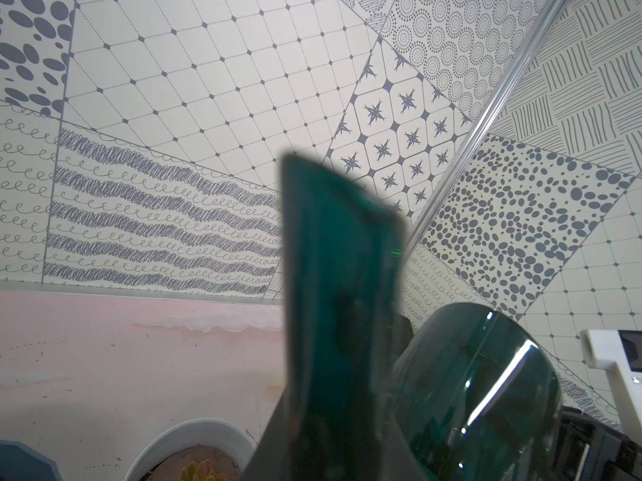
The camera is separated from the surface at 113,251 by 51 centimeters.
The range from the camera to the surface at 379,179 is 68 centimeters.
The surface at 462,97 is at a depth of 66 centimeters.
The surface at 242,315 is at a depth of 62 centimeters.
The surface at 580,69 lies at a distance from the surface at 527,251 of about 39 centimeters.
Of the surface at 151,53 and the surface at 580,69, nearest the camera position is the surface at 151,53.
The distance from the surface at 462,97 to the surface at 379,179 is 28 centimeters.
